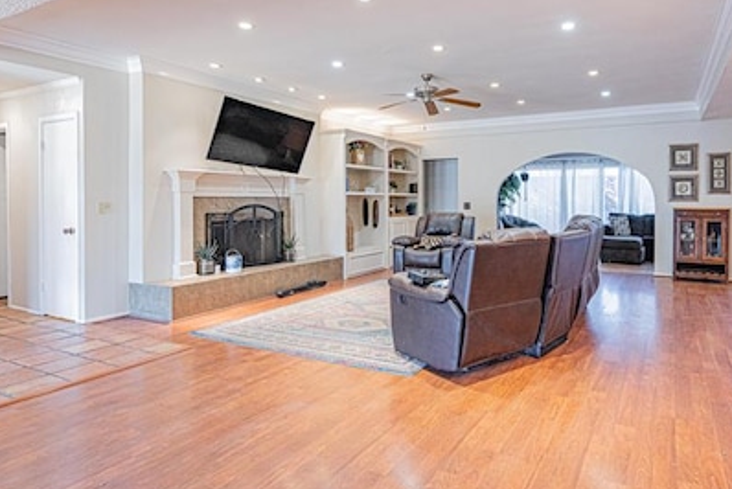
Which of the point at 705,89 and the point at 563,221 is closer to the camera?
the point at 705,89

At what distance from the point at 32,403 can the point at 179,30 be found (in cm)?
300

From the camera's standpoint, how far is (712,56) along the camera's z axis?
4299 mm

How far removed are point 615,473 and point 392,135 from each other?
8076mm

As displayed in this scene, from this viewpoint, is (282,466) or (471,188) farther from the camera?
(471,188)

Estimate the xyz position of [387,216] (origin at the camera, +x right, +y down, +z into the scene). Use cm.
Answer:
(43, -53, 881)

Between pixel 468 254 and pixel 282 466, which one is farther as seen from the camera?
pixel 468 254

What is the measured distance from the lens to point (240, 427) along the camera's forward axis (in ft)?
9.39

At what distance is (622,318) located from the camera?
4.81 m

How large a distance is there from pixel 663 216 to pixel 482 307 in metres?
5.55

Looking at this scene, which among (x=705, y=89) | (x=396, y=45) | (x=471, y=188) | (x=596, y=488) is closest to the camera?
(x=596, y=488)

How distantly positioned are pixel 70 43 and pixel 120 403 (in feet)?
11.2

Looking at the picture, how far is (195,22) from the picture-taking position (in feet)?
13.7

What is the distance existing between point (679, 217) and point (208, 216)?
21.7 ft

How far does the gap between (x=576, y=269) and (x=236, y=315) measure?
3.49 meters

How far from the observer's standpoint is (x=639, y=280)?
7073 mm

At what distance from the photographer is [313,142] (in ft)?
25.3

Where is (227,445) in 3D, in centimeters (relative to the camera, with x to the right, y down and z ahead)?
(-66, 99, 267)

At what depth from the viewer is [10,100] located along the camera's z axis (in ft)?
19.7

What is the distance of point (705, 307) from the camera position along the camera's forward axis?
5132 millimetres

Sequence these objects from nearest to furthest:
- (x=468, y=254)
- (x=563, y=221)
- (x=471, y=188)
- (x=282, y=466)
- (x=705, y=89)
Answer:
(x=282, y=466) → (x=468, y=254) → (x=705, y=89) → (x=471, y=188) → (x=563, y=221)

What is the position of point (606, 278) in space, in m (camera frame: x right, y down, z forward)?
(3.82, 0.54, 7.40)

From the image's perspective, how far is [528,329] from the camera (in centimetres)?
364
